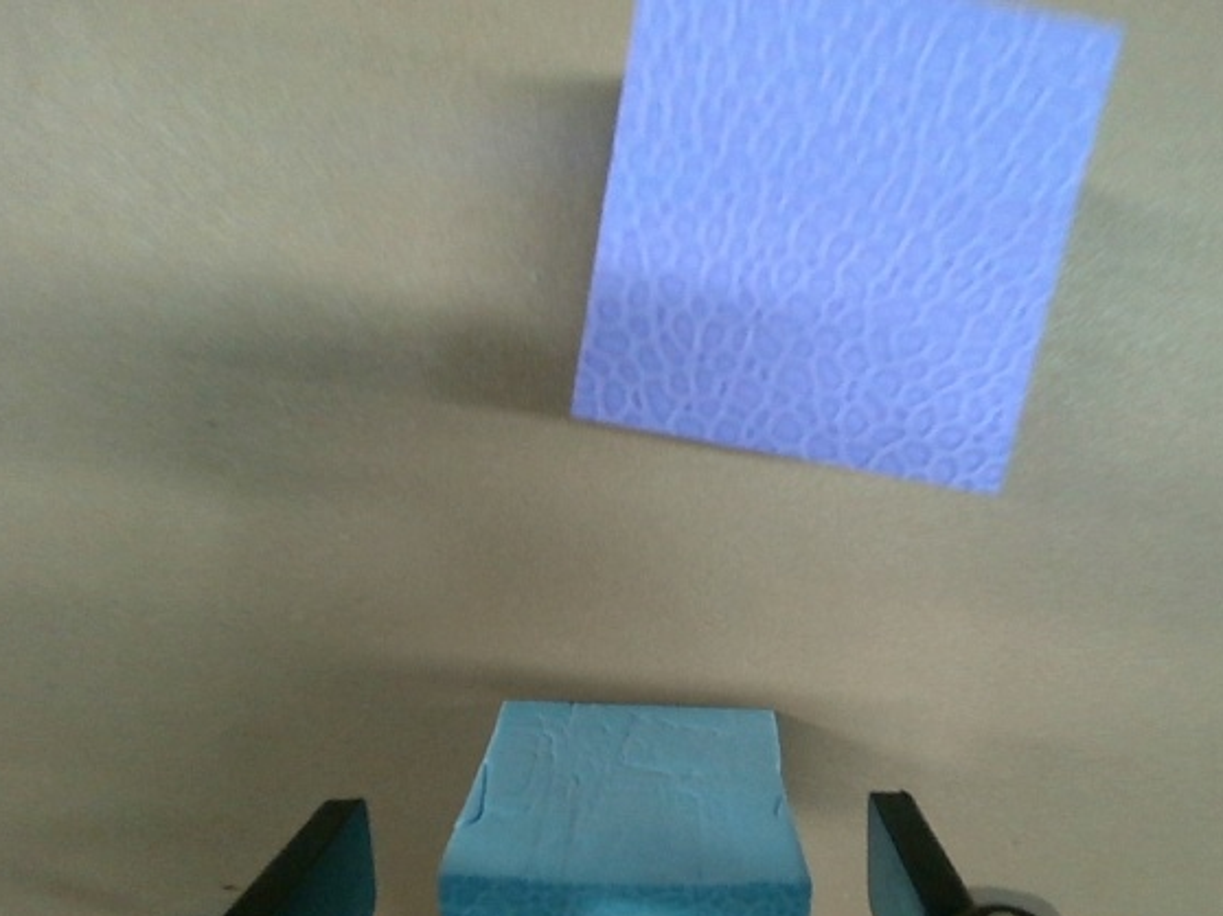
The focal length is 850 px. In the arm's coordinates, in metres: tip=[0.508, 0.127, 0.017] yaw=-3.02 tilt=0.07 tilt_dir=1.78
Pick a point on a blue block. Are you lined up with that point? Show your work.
Blue block: at (625, 897)
Spot straight below the gripper: (624, 838)
Gap right in the image ≈ 0.002 m
Gap up in the image ≈ 0.010 m, ignoring height (the point only appears below the landing spot because of the viewpoint)
Image right, in the arm's axes = (cos(yaw), sin(yaw)) = (cos(-3.02), sin(-3.02)) = (-0.993, -0.121)
Image up, in the arm's axes = (-sin(yaw), cos(yaw)) = (0.121, -0.993)
Move = gap right · image right + gap up · image up = 0.002 · (-0.993, -0.121) + 0.010 · (0.121, -0.993) = (-0.001, -0.010) m
New position = tip + move = (0.508, 0.127) + (-0.001, -0.010) = (0.507, 0.117) m
Distance to move = √((-0.001)² + (-0.010)²) = 0.010 m
Lined up (within 0.02 m)? 0.010 < 0.02, so yes
